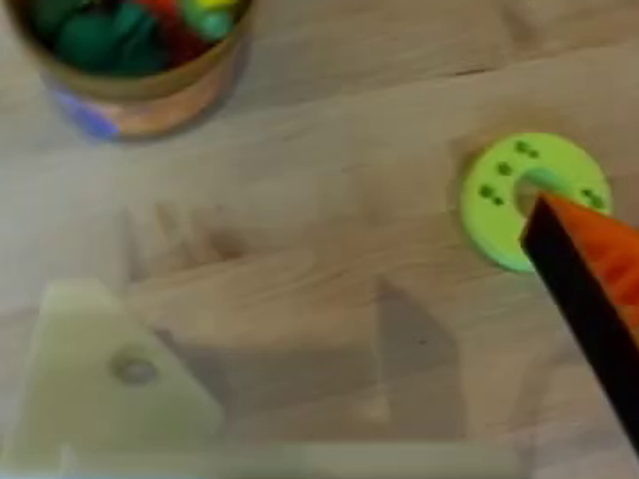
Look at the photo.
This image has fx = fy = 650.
From where this photo was taken, how far away is the spot at pixel 169,24? Measure in centimetres.
=> Around 39.6cm.
From where this photo was taken, how far away is the spot at pixel 131,178? Measure in centimetres.
=> Around 42.3cm.
From where this photo was taken, how far away is the spot at pixel 85,187? Measure in centimetres.
=> Around 41.5cm.
From where this photo was taken, how far away is the spot at pixel 155,15? Measure in centimetres.
=> Around 39.0cm.
